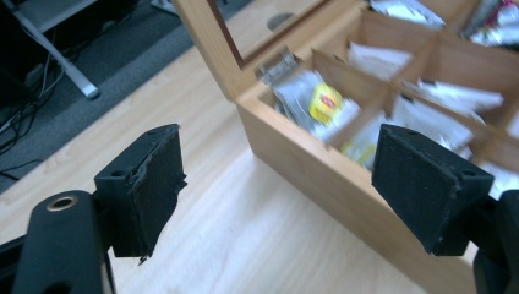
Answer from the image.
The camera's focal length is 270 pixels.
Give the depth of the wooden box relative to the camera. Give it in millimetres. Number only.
239
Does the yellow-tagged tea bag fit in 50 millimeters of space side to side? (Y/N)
Y
